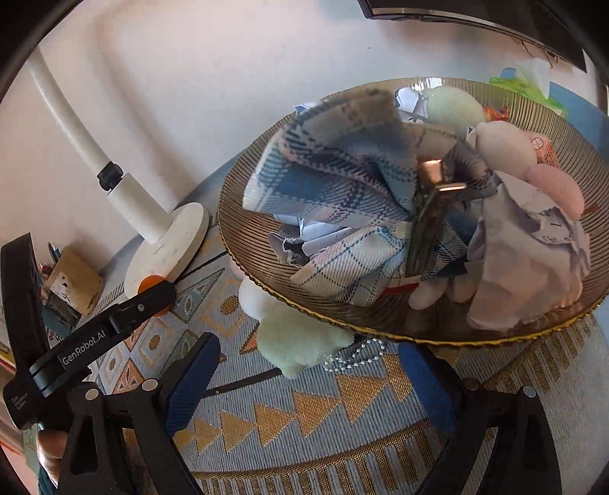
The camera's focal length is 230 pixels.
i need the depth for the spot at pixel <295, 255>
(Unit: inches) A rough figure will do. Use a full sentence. Relative to the camera, the spot at pixel <295, 255> sits at a depth of 4 inches.
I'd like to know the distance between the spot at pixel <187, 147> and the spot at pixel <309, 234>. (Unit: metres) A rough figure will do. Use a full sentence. The estimated distance from the spot at pixel <309, 234> to the spot at pixel <187, 147> is 0.30 metres.
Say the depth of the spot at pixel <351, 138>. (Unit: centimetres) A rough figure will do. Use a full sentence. The estimated depth of the spot at pixel <351, 138> from the camera is 4 centimetres.
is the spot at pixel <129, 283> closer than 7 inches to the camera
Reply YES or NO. NO
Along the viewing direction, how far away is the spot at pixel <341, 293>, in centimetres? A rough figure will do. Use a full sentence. Seen from the camera, the spot at pixel <341, 293> lies at a depth of 9 centimetres.
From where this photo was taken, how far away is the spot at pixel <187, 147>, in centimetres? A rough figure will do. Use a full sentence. From the lens, the spot at pixel <187, 147> is about 27 centimetres away.
